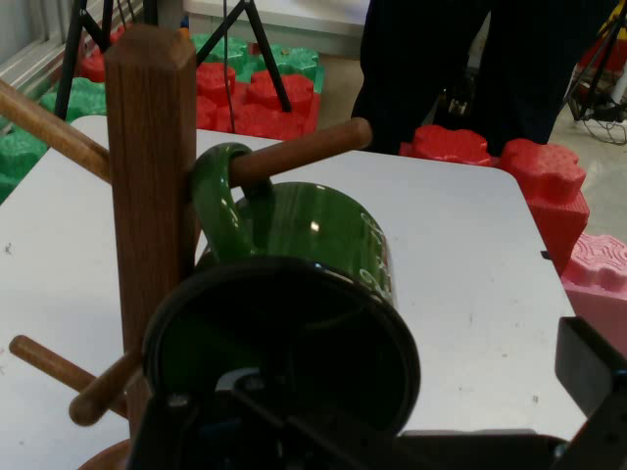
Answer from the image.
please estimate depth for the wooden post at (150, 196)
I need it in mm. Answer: Depth: 187 mm.
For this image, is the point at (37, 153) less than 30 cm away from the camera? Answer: Nope
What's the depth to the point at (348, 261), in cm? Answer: Estimated at 18.7 cm.
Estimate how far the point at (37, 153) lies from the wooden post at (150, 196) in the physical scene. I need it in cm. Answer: Looks like 75.4 cm.
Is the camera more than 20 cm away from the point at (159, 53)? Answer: Nope
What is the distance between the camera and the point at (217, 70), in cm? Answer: I'd say 111.9 cm.
